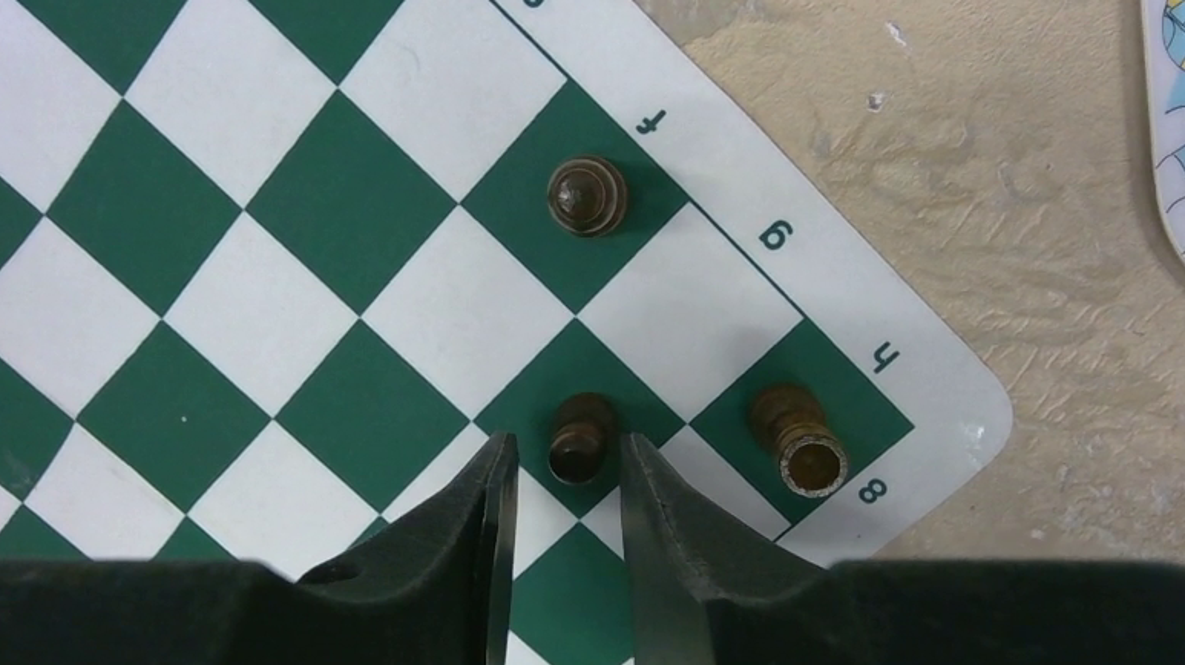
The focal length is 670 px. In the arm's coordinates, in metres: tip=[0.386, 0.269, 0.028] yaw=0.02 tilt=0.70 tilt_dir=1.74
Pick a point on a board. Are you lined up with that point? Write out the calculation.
Board: at (262, 291)
Where the gripper would land if it went straight down: (567, 446)
Gap right in the image ≈ -0.075 m
Gap up in the image ≈ 0.033 m
Image right, in the arm's axes = (cos(yaw), sin(yaw)) = (cos(0.02), sin(0.02)) = (1.000, 0.020)
Image up, in the arm's axes = (-sin(yaw), cos(yaw)) = (-0.020, 1.000)
Move = gap right · image right + gap up · image up = -0.075 · (1.000, 0.020) + 0.033 · (-0.020, 1.000) = (-0.076, 0.032) m
Goal = tip + move = (0.386, 0.269) + (-0.076, 0.032) = (0.310, 0.301) m
Distance to move = √((-0.076)² + 0.032²) = 0.082 m
Lined up (within 0.02 m)? 0.082 ≥ 0.02, so no
